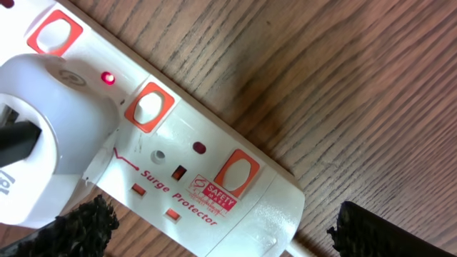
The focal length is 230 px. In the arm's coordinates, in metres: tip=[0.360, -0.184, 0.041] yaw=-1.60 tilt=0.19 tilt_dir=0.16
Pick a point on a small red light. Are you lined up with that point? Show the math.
Small red light: pixel (108, 78)
Going straight down, the gripper lands at: (228, 185)
Error right in the image ≈ -0.058 m
Error up in the image ≈ 0.052 m
Image right, in the arm's axes = (cos(yaw), sin(yaw)) = (cos(-1.60), sin(-1.60)) = (-0.029, -1.000)
Image up, in the arm's axes = (-sin(yaw), cos(yaw)) = (1.000, -0.029)
Move = error right * image right + error up * image up = -0.058 * (-0.029, -1.000) + 0.052 * (1.000, -0.029) = (0.054, 0.056) m
Goal = tip + move = (0.360, -0.184) + (0.054, 0.056) = (0.414, -0.128) m
Distance to move = sqrt(0.054^2 + 0.056^2) = 0.078 m
Lined up (within 0.02 m)? 0.078 >= 0.02, so no
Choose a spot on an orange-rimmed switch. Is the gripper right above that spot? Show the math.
Orange-rimmed switch: pixel (238, 171)
Going straight down, the gripper lands at: (228, 185)
Error right in the image ≈ 0.005 m
Error up in the image ≈ 0.007 m
Image right, in the arm's axes = (cos(yaw), sin(yaw)) = (cos(-1.60), sin(-1.60)) = (-0.029, -1.000)
Image up, in the arm's axes = (-sin(yaw), cos(yaw)) = (1.000, -0.029)
Move = error right * image right + error up * image up = 0.005 * (-0.029, -1.000) + 0.007 * (1.000, -0.029) = (0.007, -0.005) m
Goal = tip + move = (0.360, -0.184) + (0.007, -0.005) = (0.367, -0.189) m
Distance to move = sqrt(0.007^2 + (-0.005)^2) = 0.009 m
Lined up (within 0.02 m)? 0.009 < 0.02, so yes
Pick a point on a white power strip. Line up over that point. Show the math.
White power strip: pixel (188, 174)
Going straight down, the gripper lands at: (228, 185)
Error right in the image ≈ -0.021 m
Error up in the image ≈ 0.005 m
Image right, in the arm's axes = (cos(yaw), sin(yaw)) = (cos(-1.60), sin(-1.60)) = (-0.029, -1.000)
Image up, in the arm's axes = (-sin(yaw), cos(yaw)) = (1.000, -0.029)
Move = error right * image right + error up * image up = -0.021 * (-0.029, -1.000) + 0.005 * (1.000, -0.029) = (0.006, 0.021) m
Goal = tip + move = (0.360, -0.184) + (0.006, 0.021) = (0.366, -0.163) m
Distance to move = sqrt(0.006^2 + 0.021^2) = 0.022 m
Lined up to begin with (within 0.02 m)? 0.022 >= 0.02, so no
